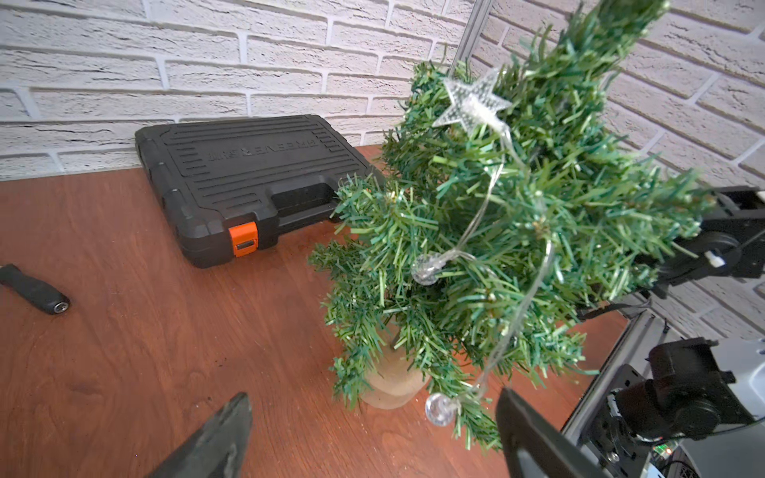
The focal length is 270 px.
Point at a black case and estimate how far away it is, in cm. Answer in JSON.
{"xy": [232, 173], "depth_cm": 42.1}
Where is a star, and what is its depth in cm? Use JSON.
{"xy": [476, 103], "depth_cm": 13.1}
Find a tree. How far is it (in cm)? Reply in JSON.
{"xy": [612, 218], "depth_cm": 13.3}
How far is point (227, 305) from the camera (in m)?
0.366
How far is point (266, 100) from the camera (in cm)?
57.7
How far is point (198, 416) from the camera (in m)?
0.284
